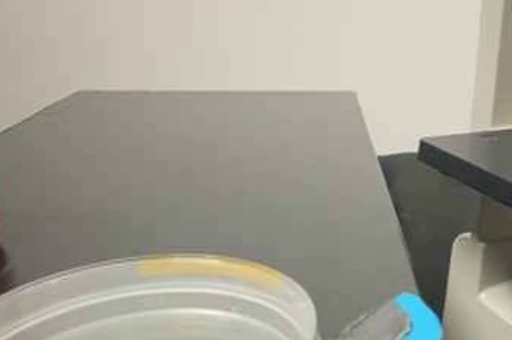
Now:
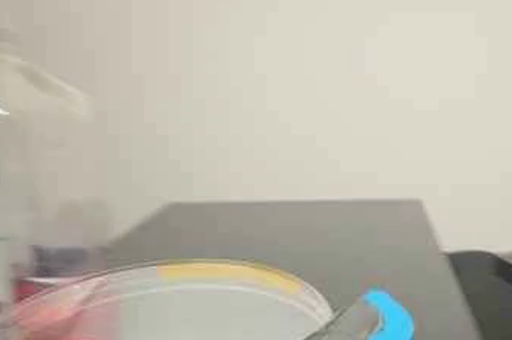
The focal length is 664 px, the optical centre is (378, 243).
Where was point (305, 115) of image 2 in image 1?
[234, 4]
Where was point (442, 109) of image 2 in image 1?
[381, 1]
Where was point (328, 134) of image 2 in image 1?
[259, 26]
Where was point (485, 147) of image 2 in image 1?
[425, 44]
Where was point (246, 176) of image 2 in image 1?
[171, 72]
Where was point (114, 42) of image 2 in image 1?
out of view
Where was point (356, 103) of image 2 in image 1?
out of view
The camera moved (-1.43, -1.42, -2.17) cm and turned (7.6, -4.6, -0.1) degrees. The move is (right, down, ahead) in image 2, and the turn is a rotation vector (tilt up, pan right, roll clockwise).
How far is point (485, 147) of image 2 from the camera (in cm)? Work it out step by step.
In image 1: (425, 44)
Lens distortion: small
With the camera's turn undone = (425, 44) rotated by (-7.6, 4.6, 0.1) degrees = (477, 136)
Shift in y = 136 - 147 = -11 px
Pixels from centre = 136 - 243 = -107 px
Depth = (focal length * move down - pixels from centre * move ahead) / shift = (664 * (-1.42) - (-107) * (-2.17)) / (-11) = (-942.88 - 232.19) / (-11) = -1175.07 / (-11) = 106.8 cm
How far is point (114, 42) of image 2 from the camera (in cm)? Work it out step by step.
In image 1: out of view, so can't triangulate
Estimated depth ~ 103.8 cm
